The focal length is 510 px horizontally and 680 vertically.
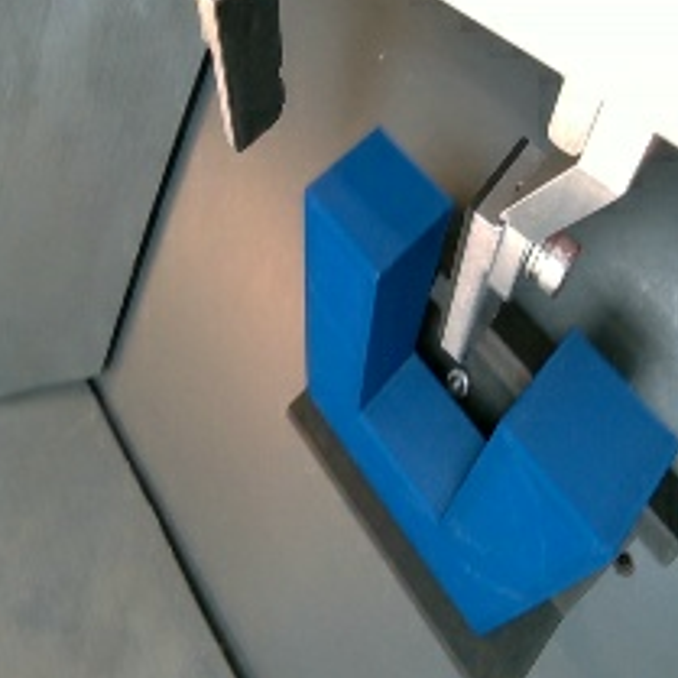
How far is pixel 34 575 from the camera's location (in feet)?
1.07

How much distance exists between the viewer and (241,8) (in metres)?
0.13

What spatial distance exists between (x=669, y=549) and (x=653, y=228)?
83 mm

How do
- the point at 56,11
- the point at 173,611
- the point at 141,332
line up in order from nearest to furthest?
the point at 56,11
the point at 173,611
the point at 141,332

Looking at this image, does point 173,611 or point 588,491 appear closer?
point 588,491

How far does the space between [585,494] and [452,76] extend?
14.6 centimetres

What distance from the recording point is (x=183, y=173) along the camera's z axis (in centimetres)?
30.4

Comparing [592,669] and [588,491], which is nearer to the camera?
[588,491]

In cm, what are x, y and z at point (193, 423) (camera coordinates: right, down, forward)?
(-9.2, 4.0, 31.8)

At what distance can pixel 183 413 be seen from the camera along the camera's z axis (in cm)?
32.3

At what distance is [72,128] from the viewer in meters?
0.29

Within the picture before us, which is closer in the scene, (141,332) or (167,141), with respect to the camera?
(167,141)

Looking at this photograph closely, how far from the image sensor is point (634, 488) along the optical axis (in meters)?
0.11

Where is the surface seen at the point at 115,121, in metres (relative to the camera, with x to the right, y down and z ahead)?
(-0.131, -0.095, 0.287)

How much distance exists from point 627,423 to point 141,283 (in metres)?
0.30

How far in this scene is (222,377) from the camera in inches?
11.84

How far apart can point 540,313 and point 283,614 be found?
0.19 metres

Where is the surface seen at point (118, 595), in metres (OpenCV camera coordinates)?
(-0.141, 0.123, 0.322)

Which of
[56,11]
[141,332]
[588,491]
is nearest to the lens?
[588,491]

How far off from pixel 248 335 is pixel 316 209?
0.15 m

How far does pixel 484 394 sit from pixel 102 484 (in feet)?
0.88

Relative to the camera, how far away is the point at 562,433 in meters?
0.12

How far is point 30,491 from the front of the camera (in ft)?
1.13
